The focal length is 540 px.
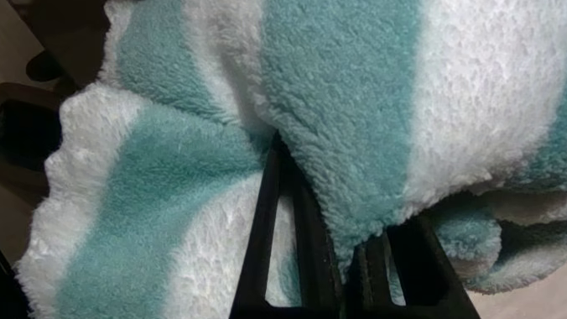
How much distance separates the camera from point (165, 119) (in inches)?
4.72

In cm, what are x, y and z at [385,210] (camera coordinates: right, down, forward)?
(2.0, 1.0, 10.4)

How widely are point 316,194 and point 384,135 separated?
0.063 ft

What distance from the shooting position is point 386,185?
102mm

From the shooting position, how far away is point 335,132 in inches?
4.00

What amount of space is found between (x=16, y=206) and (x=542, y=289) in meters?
1.145

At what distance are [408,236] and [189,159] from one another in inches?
1.98

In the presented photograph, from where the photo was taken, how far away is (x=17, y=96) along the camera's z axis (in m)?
0.990

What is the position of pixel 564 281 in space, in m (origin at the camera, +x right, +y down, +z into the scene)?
(0.173, 0.075, 0.327)

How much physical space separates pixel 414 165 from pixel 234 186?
4.1 cm

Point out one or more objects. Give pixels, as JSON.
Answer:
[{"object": "cloth", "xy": [423, 26]}]

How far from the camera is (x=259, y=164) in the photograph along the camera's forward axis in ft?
0.404

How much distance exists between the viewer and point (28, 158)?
38.91 inches

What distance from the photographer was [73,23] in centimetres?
42.4

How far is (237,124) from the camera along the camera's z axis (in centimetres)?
12.2
